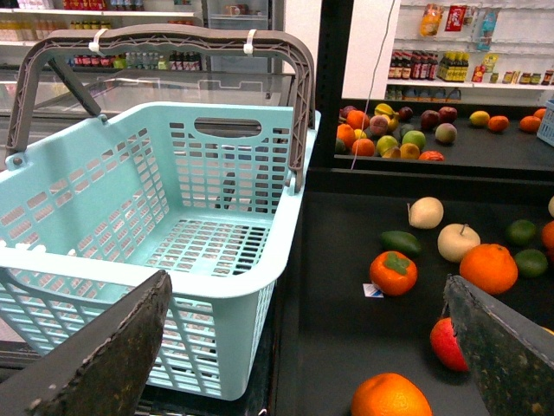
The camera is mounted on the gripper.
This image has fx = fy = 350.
Prompt: If the image were flipped top-to-bottom, would the handle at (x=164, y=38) lie to the left or right of the orange at (x=385, y=394)?
Response: Left.

Prompt: Sorting objects by depth in ascending order, with depth measured from the camera, which comes last, the orange at (x=385, y=394) or the handle?
Response: The orange.

Prompt: If the handle were put where the orange at (x=385, y=394) is and the orange at (x=385, y=394) where the handle is, would the orange at (x=385, y=394) be moving toward the camera?
Response: Yes.

Prompt: To help a person at the camera spot the orange at (x=385, y=394), should I tell them it's right or left of the handle?
Response: Right.

Prompt: With y measured upward from the image's bottom edge, is the y of the orange at (x=385, y=394) less than the y of the handle?
Response: Yes.

Prompt: In a Cartesian frame with y pointing up over the image, would subtracting the y of the handle from the y of the orange at (x=385, y=394) give a positive or negative number?
Response: Negative.

